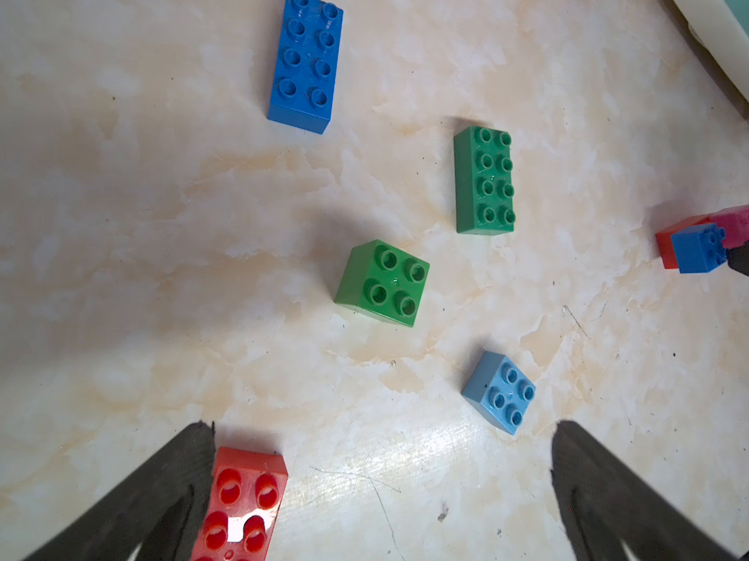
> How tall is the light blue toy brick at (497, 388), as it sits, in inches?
It stands 0.9 in high.
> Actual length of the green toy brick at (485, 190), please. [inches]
It comes to about 2.5 in.
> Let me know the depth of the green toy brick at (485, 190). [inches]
8.6 in.
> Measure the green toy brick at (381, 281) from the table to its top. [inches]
I'd say 1.7 in.
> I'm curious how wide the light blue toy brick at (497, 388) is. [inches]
I'd estimate 1.5 in.
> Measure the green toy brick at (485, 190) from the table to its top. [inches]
Its top is 0.9 in up.
